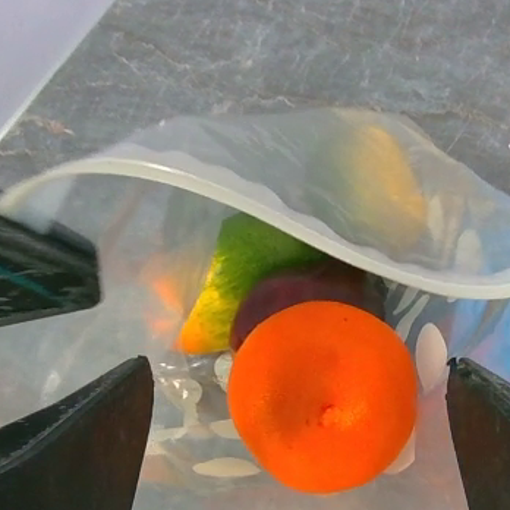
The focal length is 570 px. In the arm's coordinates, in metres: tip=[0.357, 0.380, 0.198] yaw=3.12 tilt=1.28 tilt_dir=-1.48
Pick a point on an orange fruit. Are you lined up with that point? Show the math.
Orange fruit: pixel (323, 375)
Spot straight below the gripper: (362, 411)
Gap right in the picture ≈ -0.013 m
Gap up in the picture ≈ 0.014 m
Picture right, in the arm's axes = (cos(yaw), sin(yaw)) = (cos(3.12), sin(3.12)) = (-1.000, 0.022)
Picture up, in the arm's axes = (-sin(yaw), cos(yaw)) = (-0.022, -1.000)
Move = gap right × picture right + gap up × picture up = -0.013 × (-1.000, 0.022) + 0.014 × (-0.022, -1.000) = (0.013, -0.014) m
New position = tip + move = (0.357, 0.380) + (0.013, -0.014) = (0.370, 0.366) m
Length of the move = √(0.013² + (-0.014)²) = 0.019 m
Lined up (within 0.02 m)? 0.019 < 0.02, so yes
